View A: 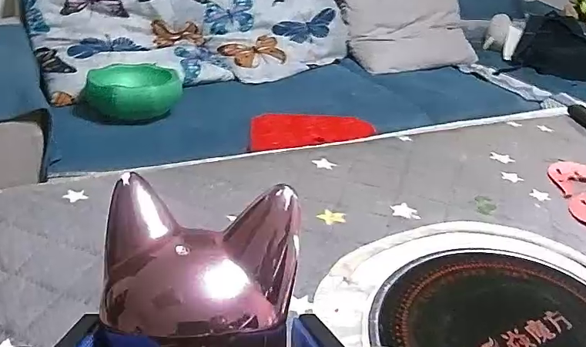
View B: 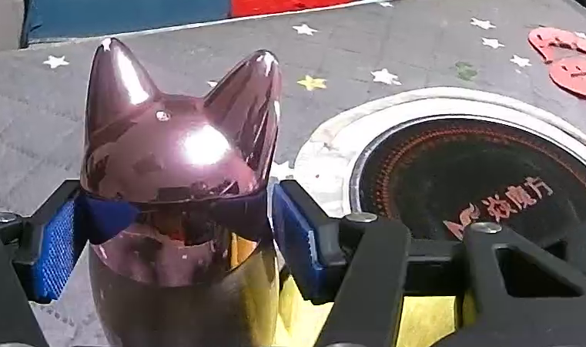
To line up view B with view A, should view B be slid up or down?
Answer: Down.
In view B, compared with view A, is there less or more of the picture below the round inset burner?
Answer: More.
